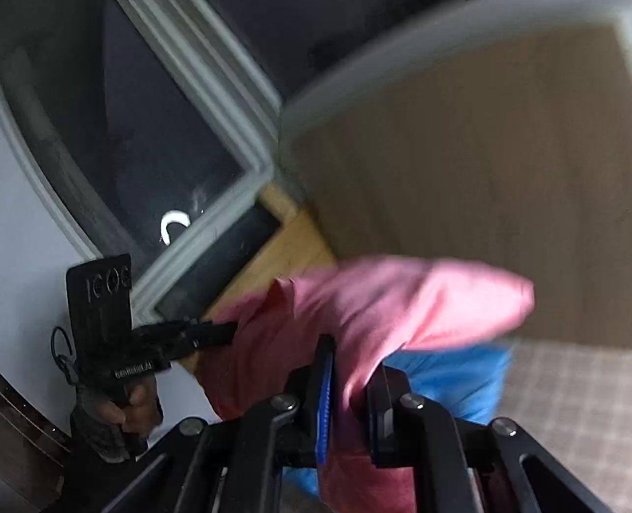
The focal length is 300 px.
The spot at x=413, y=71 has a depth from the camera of 30.5 centimetres.
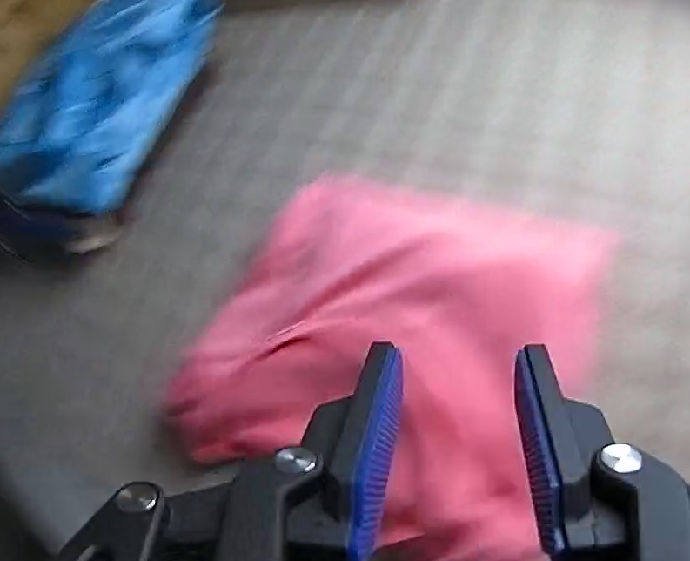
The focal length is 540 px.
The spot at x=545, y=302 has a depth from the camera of 30.2 centimetres.
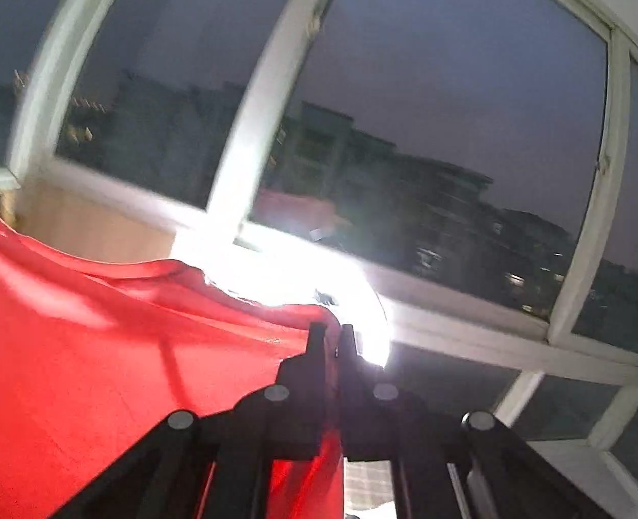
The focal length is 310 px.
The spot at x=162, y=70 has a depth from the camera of 56.9 centimetres.
